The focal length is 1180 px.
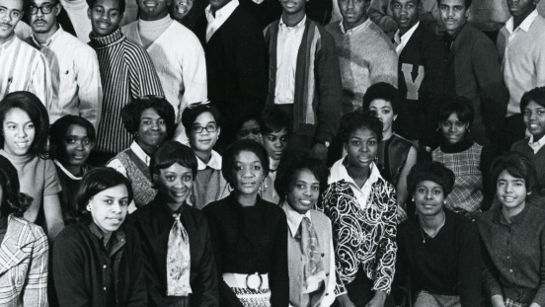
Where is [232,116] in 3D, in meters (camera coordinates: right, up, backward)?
(-0.21, 0.19, -6.10)

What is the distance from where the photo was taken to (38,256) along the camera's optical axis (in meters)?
4.35

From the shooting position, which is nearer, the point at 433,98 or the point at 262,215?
the point at 262,215

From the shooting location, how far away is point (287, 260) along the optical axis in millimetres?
5156

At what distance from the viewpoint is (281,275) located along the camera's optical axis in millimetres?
5099

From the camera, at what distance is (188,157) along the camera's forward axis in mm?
4814

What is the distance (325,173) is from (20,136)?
1.45 metres

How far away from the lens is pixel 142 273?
15.1ft

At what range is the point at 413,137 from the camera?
20.4 ft

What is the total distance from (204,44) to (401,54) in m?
1.07

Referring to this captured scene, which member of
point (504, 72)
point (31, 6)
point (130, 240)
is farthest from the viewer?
point (504, 72)

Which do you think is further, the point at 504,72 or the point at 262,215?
the point at 504,72

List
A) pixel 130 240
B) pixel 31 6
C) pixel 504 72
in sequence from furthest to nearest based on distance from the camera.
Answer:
1. pixel 504 72
2. pixel 31 6
3. pixel 130 240

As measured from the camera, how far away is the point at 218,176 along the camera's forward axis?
17.7 feet

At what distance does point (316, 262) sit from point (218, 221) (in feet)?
1.81

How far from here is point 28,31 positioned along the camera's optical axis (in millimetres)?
5724

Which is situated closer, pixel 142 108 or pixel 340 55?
pixel 142 108

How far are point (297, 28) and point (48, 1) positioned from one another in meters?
1.38

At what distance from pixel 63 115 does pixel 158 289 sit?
43.8 inches

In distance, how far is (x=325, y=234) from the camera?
17.7 feet

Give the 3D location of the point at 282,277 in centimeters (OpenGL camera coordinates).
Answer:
(5, -54, -510)

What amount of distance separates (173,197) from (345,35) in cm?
187

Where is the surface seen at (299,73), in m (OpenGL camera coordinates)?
(0.14, 0.42, -6.16)
